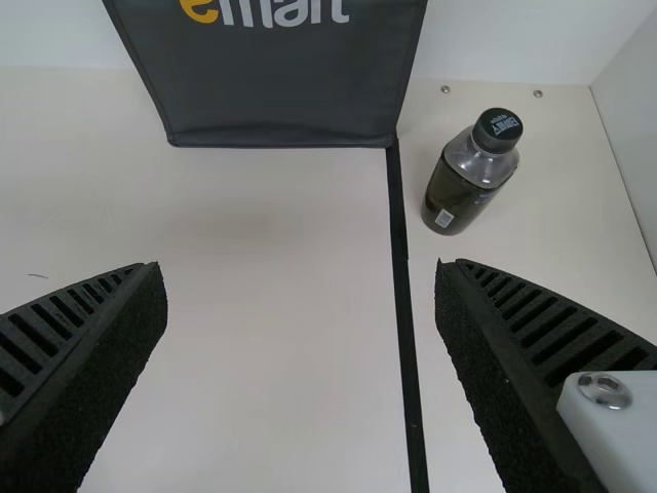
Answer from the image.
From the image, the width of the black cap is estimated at 3.9 centimetres.
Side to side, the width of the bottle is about 6.6 centimetres.
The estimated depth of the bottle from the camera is 37.0 centimetres.
